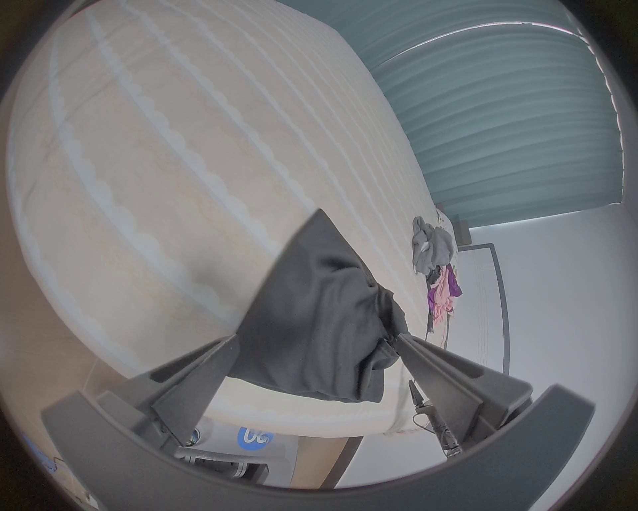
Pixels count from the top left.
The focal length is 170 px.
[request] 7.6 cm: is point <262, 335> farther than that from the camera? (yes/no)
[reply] Yes.
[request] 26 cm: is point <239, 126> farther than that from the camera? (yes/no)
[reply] No.
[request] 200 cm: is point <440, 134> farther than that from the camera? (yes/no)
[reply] No.
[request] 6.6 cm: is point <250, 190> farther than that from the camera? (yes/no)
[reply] Yes.
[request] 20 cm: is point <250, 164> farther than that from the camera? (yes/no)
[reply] No.
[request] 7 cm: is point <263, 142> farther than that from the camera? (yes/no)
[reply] Yes.
